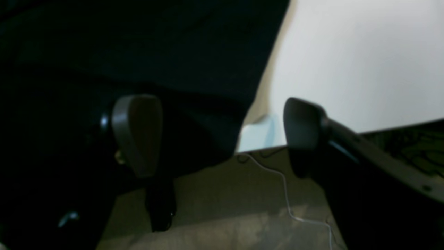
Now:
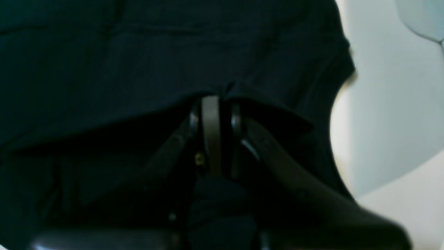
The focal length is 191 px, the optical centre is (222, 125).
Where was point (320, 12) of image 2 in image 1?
out of view
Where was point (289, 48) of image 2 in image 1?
out of view
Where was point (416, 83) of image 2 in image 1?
out of view
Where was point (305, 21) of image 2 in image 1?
out of view
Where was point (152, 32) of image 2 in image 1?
out of view
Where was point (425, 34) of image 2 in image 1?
out of view
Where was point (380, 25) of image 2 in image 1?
out of view
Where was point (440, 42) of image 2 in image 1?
out of view
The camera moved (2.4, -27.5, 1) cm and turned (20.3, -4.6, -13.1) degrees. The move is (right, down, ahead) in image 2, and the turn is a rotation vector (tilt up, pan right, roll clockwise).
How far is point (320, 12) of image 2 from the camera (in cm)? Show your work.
In image 1: out of view, so can't triangulate
Depth by eye ≈ 20.6 cm
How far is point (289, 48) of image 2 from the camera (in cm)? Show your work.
In image 1: out of view, so can't triangulate
Depth by eye ≈ 19.0 cm
